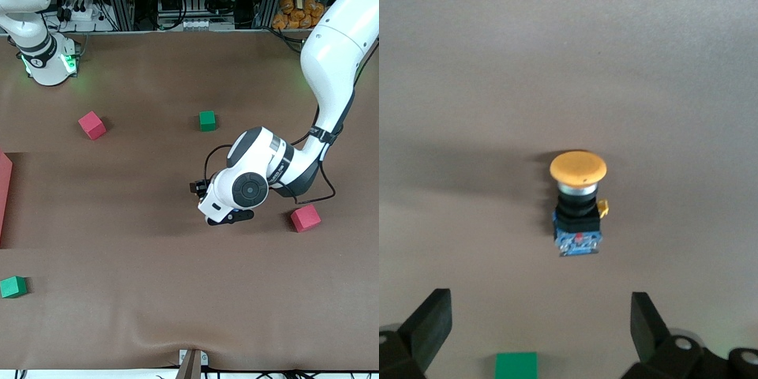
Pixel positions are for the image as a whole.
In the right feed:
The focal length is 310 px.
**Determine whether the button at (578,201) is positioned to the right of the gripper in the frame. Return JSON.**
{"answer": true}

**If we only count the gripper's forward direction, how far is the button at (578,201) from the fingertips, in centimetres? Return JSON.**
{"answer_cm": 5.5}

